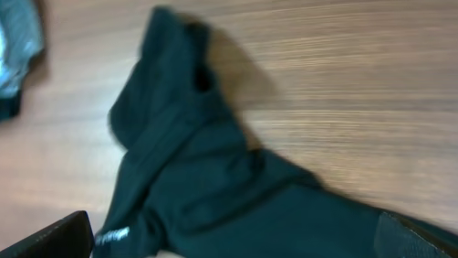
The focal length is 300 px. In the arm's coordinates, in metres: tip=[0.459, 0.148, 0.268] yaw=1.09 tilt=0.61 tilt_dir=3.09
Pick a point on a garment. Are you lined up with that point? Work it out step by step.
Garment: pixel (215, 202)
Going straight down, the gripper lands at: (306, 173)
Offset right in the image ≈ -0.106 m
Offset up in the image ≈ -0.035 m
Image right, in the arm's axes = (cos(yaw), sin(yaw)) = (cos(1.09), sin(1.09)) = (0.462, 0.887)
Image up, in the arm's axes = (-sin(yaw), cos(yaw)) = (-0.887, 0.462)
Move = offset right * image right + offset up * image up = -0.106 * (0.462, 0.887) + (-0.035) * (-0.887, 0.462) = (-0.018, -0.110) m
Goal = tip + move = (0.459, 0.148) + (-0.018, -0.110) = (0.441, 0.038) m
Distance to move = sqrt((-0.018)^2 + (-0.110)^2) = 0.111 m
Lined up (within 0.02 m)? 0.111 >= 0.02, so no
